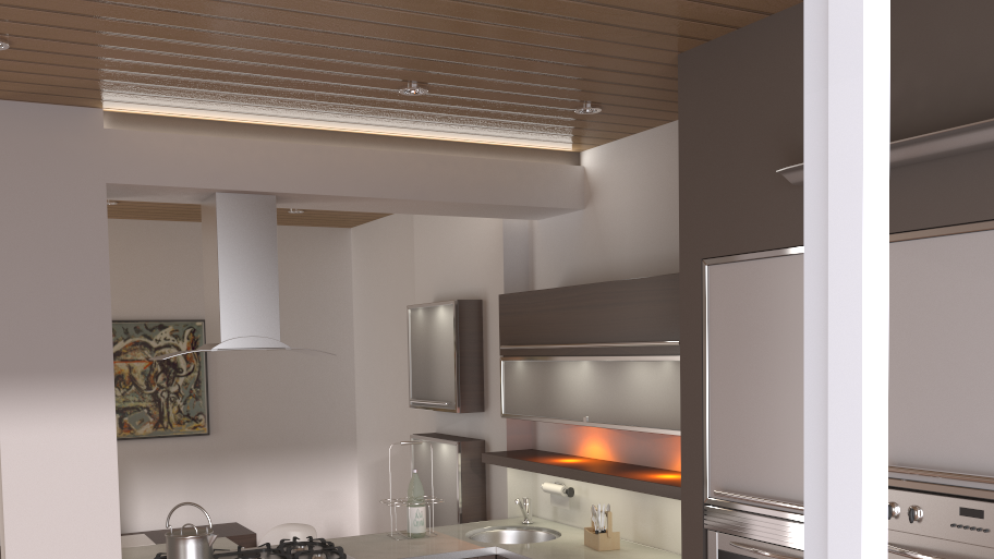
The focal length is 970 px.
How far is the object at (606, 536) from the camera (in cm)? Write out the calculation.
Endpoints: (607, 505), (607, 551)
Actual size ≈ 20.2 cm
Size in the image = 551 − 505 = 46 px
Distance from the camera = focal length × actual size / size in the image = 970 × 20.2 / 46 = 426.0 cm
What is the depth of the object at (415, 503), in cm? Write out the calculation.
Endpoints: (415, 469), (418, 537)
Actual size ≈ 32.0 cm
Size in the image = √((418 − 415)² + (537 − 469)²) = 68 px
Distance from the camera = focal length × actual size / size in the image = 970 × 32.0 / 68 = 456.5 cm
